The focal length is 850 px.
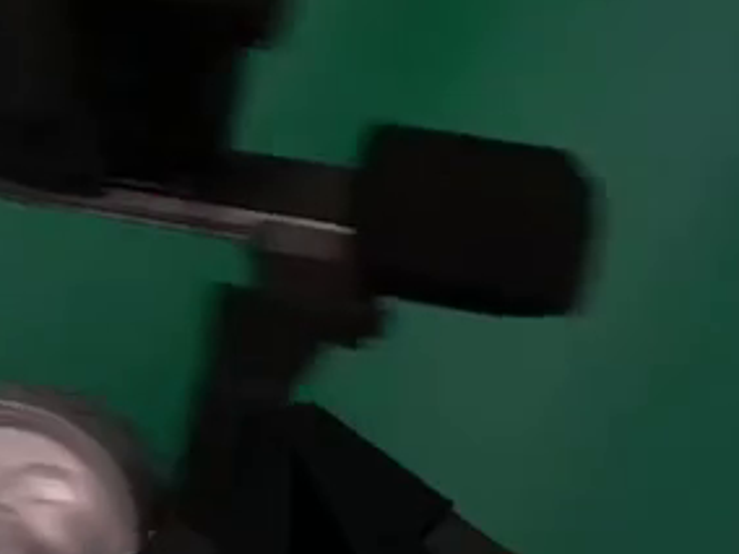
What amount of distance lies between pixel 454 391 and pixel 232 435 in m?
0.181

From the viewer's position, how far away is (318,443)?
9.2 cm

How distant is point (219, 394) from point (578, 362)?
21.2cm

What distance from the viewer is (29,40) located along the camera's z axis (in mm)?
97

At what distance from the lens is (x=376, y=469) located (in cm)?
8.5

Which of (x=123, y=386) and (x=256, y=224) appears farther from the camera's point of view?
(x=123, y=386)

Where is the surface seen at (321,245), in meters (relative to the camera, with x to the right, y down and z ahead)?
(-0.009, -0.005, 0.151)

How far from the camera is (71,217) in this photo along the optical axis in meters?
0.333

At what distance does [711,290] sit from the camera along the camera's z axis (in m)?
0.357

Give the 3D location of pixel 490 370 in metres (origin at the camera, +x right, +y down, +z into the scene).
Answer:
(0.043, 0.035, 0.328)

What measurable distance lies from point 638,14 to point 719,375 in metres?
0.178

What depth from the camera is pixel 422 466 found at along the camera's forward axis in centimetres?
30.7

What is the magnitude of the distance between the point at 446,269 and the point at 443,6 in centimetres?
30.5

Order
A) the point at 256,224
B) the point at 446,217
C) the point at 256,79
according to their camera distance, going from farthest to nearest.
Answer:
the point at 256,79 → the point at 256,224 → the point at 446,217

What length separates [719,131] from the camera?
0.395 metres

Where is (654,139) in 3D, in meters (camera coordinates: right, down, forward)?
(0.117, -0.058, 0.389)

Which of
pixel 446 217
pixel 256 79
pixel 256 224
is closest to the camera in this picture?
pixel 446 217

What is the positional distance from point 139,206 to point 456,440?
7.31 inches

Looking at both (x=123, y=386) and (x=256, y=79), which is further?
(x=256, y=79)

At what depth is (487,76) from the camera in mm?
394

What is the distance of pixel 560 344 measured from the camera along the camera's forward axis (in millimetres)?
338

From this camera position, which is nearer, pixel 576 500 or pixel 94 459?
pixel 94 459

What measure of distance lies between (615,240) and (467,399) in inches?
3.70
